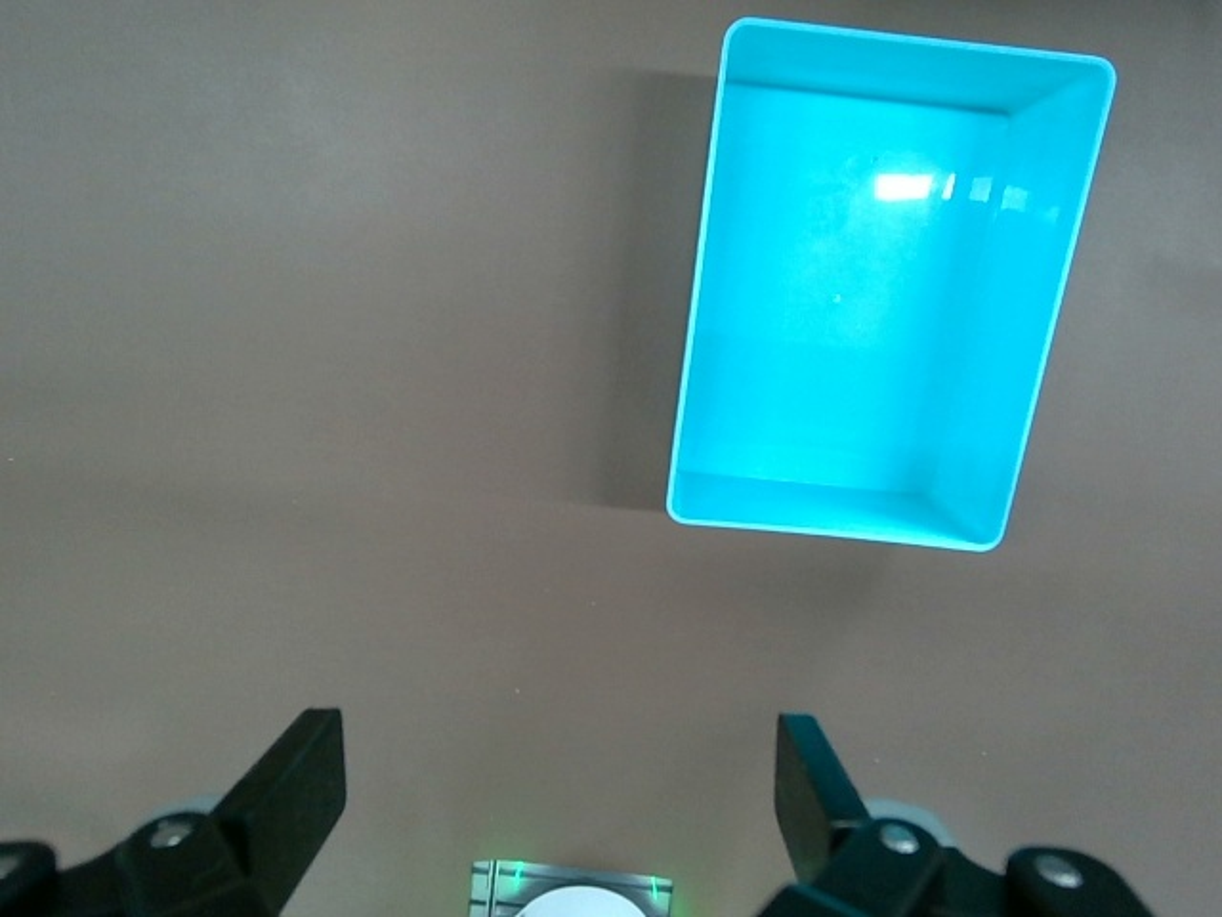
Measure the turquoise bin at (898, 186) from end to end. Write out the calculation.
Real size ≈ 32.0 cm
Edge pixels: (860, 538), (921, 39)
Size in pixels = √((921 − 860)² + (538 − 39)²) = 503 px
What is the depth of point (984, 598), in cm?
64.1
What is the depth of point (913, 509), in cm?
58.1
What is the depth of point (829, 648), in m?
0.653
